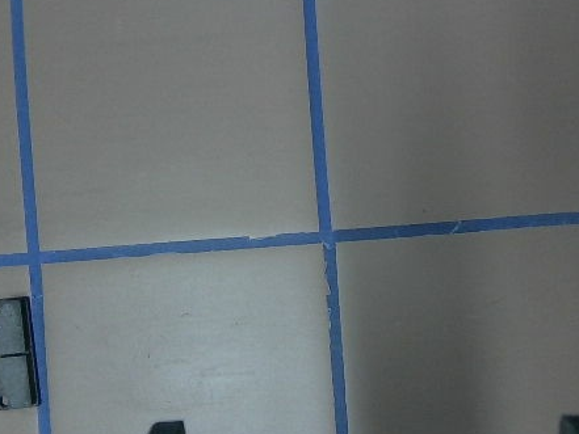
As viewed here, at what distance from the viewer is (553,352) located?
47.8 cm

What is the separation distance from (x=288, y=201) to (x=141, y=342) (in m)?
0.166

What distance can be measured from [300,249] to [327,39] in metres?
0.172

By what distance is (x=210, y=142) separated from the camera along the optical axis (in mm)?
499

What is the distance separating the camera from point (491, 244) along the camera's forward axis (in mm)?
482

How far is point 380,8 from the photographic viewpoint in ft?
1.607

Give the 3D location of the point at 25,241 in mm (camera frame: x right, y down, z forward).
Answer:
(-215, 20, 509)

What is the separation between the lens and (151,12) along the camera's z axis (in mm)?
503

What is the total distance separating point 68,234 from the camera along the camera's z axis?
50.7 cm

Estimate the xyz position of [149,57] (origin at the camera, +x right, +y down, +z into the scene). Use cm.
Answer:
(-11.4, -13.1, 50.3)

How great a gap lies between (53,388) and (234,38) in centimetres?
32.1

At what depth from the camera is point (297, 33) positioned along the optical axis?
1.622 feet

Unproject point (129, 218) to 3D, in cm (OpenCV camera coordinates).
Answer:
(-13.0, 0.1, 50.3)

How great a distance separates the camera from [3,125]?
1.677 ft

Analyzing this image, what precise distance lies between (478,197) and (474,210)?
1.1cm

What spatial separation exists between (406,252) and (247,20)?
0.750ft

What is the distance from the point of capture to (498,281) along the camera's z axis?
0.482 m

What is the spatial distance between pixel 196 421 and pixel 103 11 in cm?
34.3
